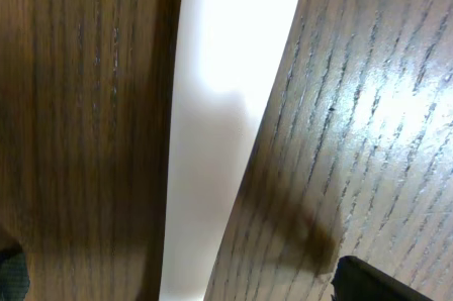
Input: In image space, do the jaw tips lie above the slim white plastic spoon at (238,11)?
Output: No.
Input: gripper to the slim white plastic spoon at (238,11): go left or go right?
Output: Right.
